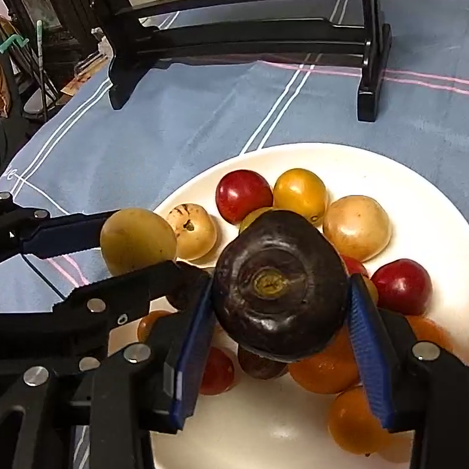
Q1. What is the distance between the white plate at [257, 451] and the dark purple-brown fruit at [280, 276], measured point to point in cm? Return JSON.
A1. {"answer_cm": 14.8}

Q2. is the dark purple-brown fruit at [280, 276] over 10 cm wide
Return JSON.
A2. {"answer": false}

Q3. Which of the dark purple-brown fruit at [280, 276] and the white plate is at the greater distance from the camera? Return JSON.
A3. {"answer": "white plate"}

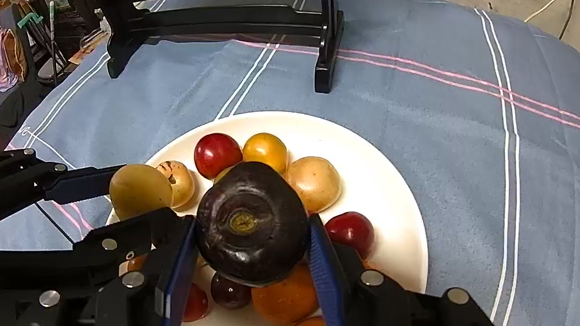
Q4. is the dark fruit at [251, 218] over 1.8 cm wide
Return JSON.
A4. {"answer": true}

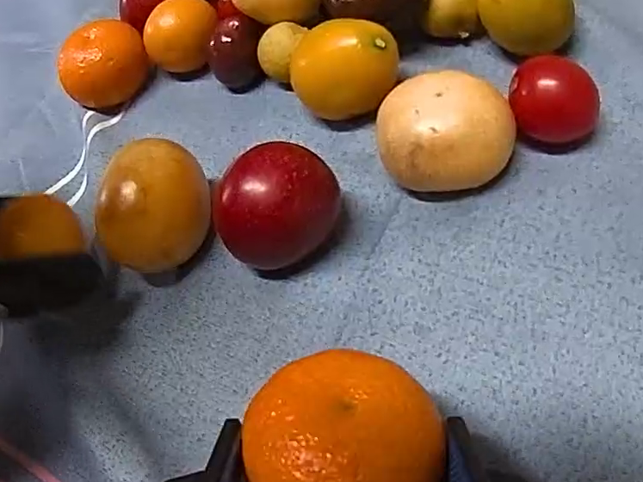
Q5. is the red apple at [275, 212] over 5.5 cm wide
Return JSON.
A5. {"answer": false}

